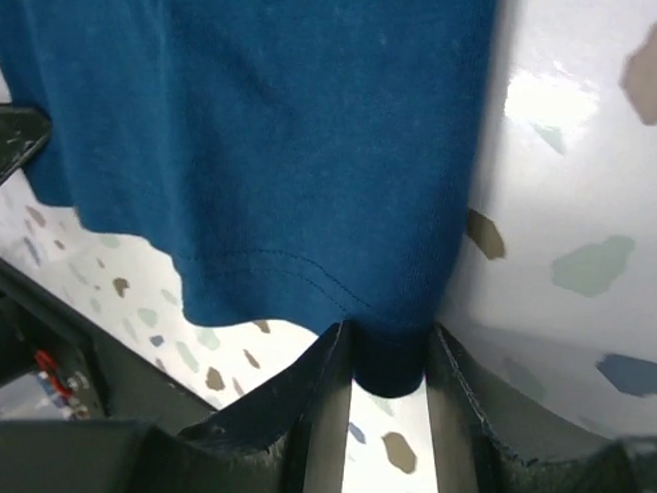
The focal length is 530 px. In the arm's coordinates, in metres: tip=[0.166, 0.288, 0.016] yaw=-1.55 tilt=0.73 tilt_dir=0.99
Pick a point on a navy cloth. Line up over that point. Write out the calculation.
Navy cloth: pixel (263, 108)
Where the gripper would land: (388, 336)
Offset right in the picture ≈ -0.042 m
Offset up in the picture ≈ 0.059 m
Picture right, in the arm's axes = (cos(yaw), sin(yaw)) = (cos(-1.55), sin(-1.55)) = (0.021, -1.000)
Picture up, in the arm's axes = (-sin(yaw), cos(yaw)) = (1.000, 0.021)
Move = offset right × picture right + offset up × picture up = -0.042 × (0.021, -1.000) + 0.059 × (1.000, 0.021) = (0.058, 0.043) m
Target = tip + move = (0.166, 0.288) + (0.058, 0.043) = (0.224, 0.331) m
Length of the move = √(0.058² + 0.043²) = 0.072 m
Lined up before the move (within 0.02 m)? 0.072 ≥ 0.02, so no
